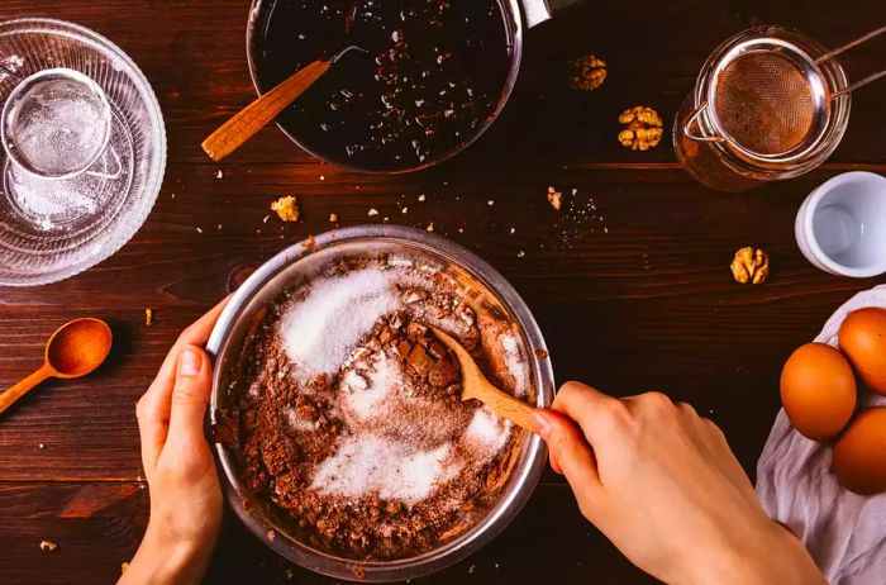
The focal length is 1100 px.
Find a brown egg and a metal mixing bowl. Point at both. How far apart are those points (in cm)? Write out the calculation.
Brown egg: pixel (818, 390), depth ≈ 63.1 cm
Metal mixing bowl: pixel (301, 271), depth ≈ 64.2 cm
Difference in the image plane ≈ 30.6 cm
Depth difference = 64.2 - 63.1 = 1.1 cm
Total distance = sqrt(difference in the image plane^2 + depth difference^2) = sqrt(30.6^2 + 1.1^2) = 30.6 cm
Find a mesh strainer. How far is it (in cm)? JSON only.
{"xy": [772, 100], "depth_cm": 66.2}
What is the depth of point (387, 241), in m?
0.637
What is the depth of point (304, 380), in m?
0.644
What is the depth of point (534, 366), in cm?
63.2
